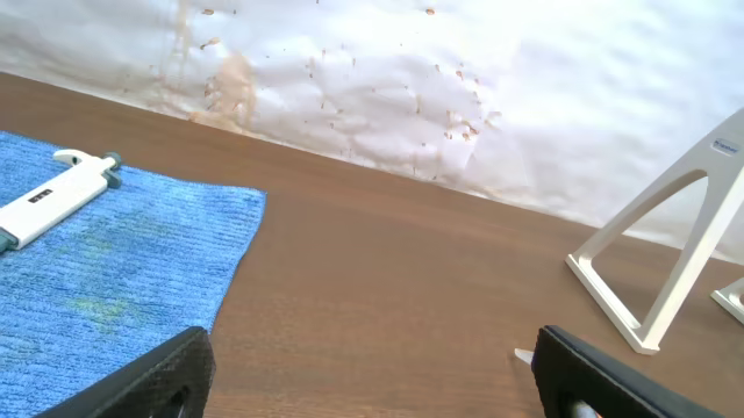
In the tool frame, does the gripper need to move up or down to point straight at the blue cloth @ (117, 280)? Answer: down
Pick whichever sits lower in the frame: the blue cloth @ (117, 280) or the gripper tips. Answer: the gripper tips
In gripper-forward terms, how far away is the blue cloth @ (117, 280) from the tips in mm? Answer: 149 millimeters
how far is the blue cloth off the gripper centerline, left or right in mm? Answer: left: 199 millimeters
